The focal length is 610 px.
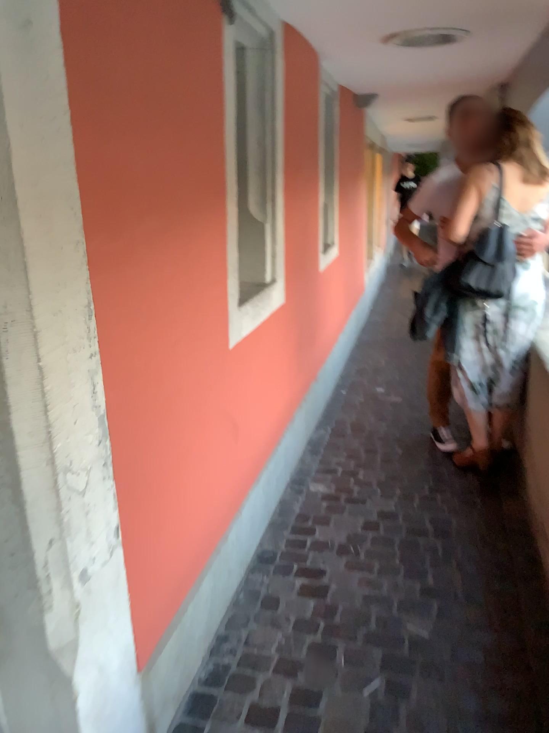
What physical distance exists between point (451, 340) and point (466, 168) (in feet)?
2.64

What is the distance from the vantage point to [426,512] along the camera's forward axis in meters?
2.64

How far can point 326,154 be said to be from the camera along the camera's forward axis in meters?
4.02

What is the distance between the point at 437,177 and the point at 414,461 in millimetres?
1410

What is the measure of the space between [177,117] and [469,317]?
1.82 m

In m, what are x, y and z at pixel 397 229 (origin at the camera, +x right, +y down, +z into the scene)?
(0.64, -0.66, 3.13)

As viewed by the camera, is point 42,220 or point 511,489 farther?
point 511,489

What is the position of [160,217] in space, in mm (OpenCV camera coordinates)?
(-276, -343, 1492)

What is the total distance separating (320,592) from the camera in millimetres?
2137

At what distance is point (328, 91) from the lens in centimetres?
402

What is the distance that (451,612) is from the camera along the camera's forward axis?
6.60ft

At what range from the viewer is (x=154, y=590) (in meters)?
1.53

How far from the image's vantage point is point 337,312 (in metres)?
4.60

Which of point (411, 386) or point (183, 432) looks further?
point (411, 386)

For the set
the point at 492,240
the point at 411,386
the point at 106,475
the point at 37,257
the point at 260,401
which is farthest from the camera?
the point at 411,386

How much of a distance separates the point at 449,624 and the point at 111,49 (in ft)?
6.13

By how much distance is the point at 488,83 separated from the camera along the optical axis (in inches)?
163

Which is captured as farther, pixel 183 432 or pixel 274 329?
pixel 274 329

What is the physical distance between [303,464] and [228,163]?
1.65 m

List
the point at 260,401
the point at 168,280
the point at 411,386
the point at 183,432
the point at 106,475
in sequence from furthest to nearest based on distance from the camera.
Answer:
the point at 411,386 > the point at 260,401 > the point at 183,432 > the point at 168,280 > the point at 106,475

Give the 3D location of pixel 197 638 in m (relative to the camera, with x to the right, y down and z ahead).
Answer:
(-0.23, 0.84, 1.84)

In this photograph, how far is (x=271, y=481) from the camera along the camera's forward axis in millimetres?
2775

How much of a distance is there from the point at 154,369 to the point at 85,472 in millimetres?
349
